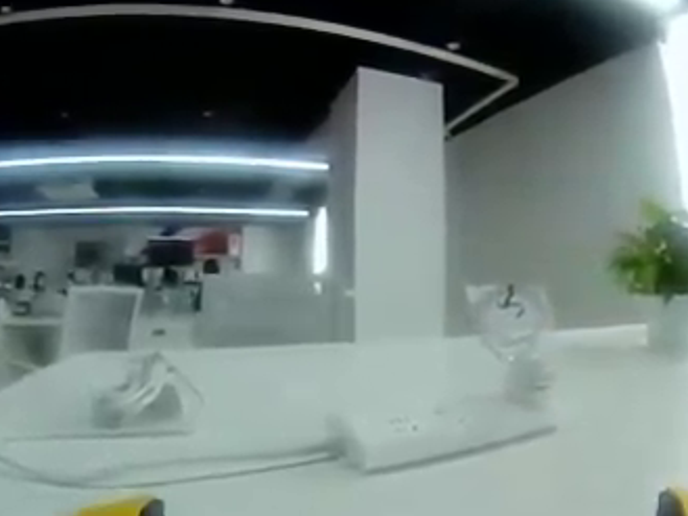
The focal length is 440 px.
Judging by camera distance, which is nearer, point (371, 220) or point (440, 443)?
point (440, 443)

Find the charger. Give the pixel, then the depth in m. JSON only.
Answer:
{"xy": [528, 379], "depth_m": 0.360}

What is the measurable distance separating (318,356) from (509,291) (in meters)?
0.402

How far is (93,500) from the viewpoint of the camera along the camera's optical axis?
0.215 m

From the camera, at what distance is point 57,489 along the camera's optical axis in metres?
0.215

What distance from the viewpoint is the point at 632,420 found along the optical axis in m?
0.328

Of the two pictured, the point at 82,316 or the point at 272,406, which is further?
the point at 82,316

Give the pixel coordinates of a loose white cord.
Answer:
(132,397)

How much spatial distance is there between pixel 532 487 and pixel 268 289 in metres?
1.142

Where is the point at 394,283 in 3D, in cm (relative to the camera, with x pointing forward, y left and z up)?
(309.7, -35.0, -17.5)

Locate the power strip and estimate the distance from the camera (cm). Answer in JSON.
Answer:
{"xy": [442, 435], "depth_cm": 31.1}

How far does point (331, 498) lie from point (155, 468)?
128 mm

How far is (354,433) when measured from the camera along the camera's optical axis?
30.7cm

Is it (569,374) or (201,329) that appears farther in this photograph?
(201,329)

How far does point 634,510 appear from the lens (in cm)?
18.4

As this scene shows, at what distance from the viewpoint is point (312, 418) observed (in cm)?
39.2

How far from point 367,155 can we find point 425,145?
47.6 centimetres

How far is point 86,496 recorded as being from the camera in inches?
8.55

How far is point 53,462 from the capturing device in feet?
0.816

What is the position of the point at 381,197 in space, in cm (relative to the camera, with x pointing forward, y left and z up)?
(311.2, -26.1, 42.8)
